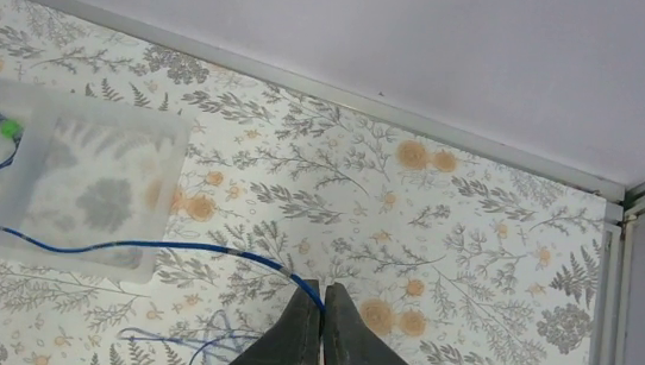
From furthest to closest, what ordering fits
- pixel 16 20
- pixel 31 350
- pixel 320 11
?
pixel 16 20, pixel 320 11, pixel 31 350

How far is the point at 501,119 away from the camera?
0.62 m

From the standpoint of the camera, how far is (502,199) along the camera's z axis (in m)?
0.62

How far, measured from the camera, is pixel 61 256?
0.52 meters

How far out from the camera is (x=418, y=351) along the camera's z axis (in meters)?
0.53

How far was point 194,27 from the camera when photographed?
63.4 cm

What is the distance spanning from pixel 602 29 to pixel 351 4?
235 millimetres

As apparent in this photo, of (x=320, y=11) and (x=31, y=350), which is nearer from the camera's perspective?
(x=31, y=350)

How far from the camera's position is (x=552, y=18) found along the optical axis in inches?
18.95

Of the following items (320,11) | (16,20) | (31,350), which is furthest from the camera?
(16,20)

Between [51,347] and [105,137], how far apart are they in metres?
0.23

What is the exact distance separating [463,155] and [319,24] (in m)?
0.23

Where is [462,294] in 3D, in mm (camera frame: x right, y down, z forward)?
(156, 125, 565)

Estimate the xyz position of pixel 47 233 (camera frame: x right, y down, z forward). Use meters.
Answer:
(-0.284, 0.053, 0.528)

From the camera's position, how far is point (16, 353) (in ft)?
1.57

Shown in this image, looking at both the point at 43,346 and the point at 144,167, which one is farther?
the point at 144,167

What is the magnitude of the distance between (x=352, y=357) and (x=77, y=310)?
1.620ft

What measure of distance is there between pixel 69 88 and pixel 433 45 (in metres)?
0.41

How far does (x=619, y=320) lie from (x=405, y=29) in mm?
417

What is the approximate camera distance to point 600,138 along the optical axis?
0.60 metres

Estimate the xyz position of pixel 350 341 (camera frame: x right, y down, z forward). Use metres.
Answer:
(0.005, 0.030, 0.094)

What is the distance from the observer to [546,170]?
0.65 meters

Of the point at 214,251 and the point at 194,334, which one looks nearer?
the point at 194,334
